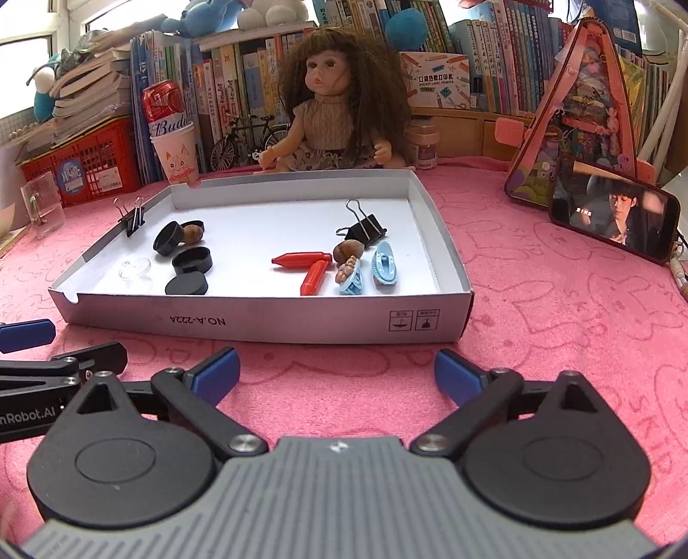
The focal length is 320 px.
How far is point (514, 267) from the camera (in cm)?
23.5
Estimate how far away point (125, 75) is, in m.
0.401
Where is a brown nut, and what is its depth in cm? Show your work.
Position in the image: (352, 247)
Opposite edges: (333, 255), (363, 245)
Apparent size = √((363 − 333)² + (255 − 245)²) = 32 px
Actual size ≈ 2.4 cm
Depth = focal length × actual size ÷ apparent size = 320 × 2.4 ÷ 32 = 24.0 cm
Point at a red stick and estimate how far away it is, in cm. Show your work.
Position in the image: (299, 261)
Opposite edges: (271, 260), (331, 260)
Apparent size = 331 − 271 = 60 px
Actual size ≈ 4.7 cm
Depth = focal length × actual size ÷ apparent size = 320 × 4.7 ÷ 60 = 25.1 cm
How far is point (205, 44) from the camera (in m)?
0.419
